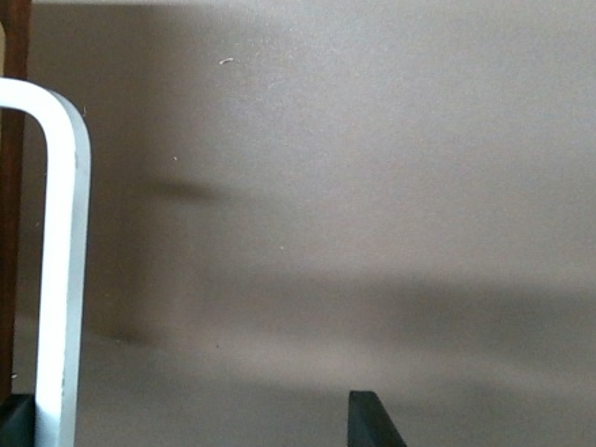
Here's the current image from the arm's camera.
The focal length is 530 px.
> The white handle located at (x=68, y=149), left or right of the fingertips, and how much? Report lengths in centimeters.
3.0 centimeters left
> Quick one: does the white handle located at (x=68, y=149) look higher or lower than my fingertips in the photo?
higher
